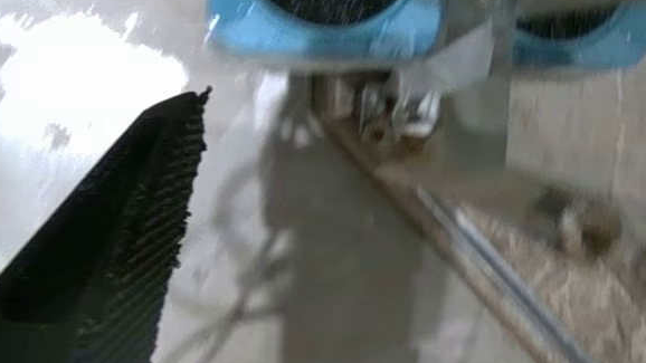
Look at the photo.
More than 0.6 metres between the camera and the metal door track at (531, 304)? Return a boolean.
False
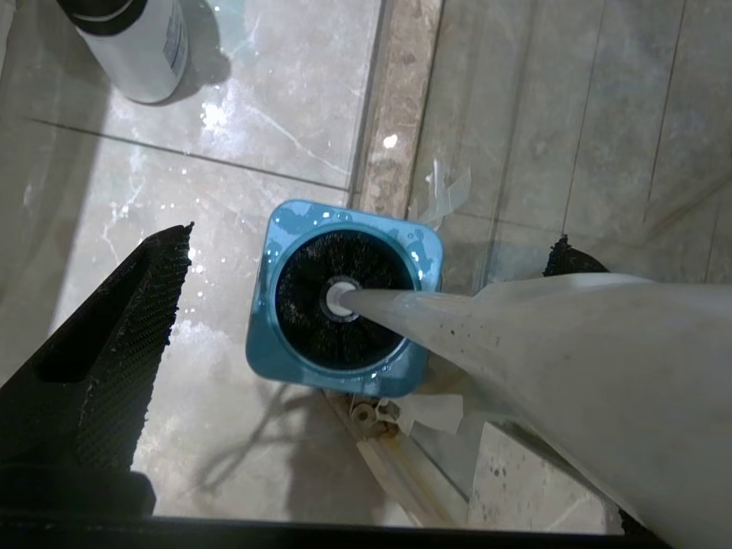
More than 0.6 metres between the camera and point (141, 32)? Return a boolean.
False
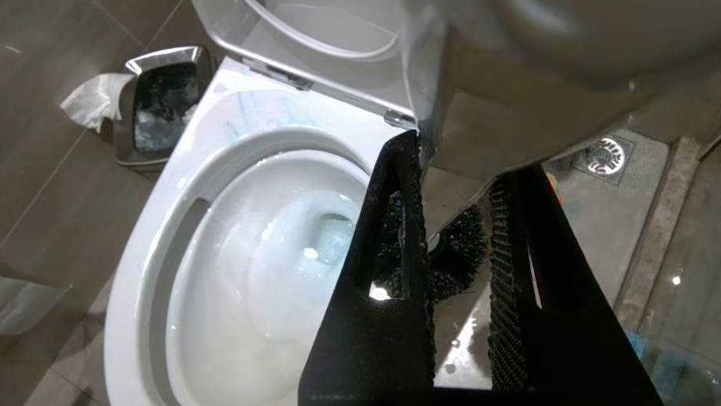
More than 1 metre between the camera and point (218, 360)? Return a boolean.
False
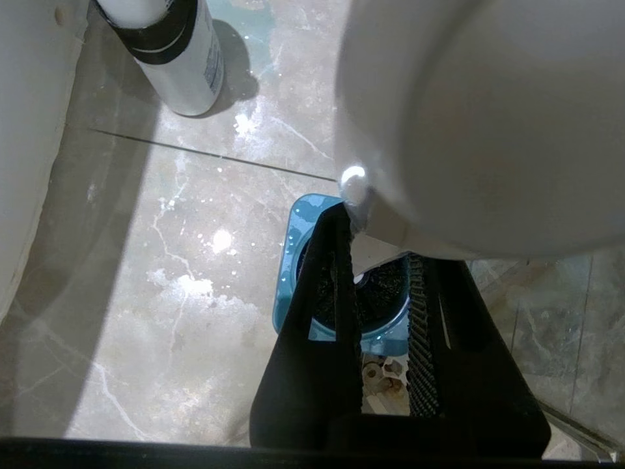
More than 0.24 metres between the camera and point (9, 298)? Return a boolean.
True
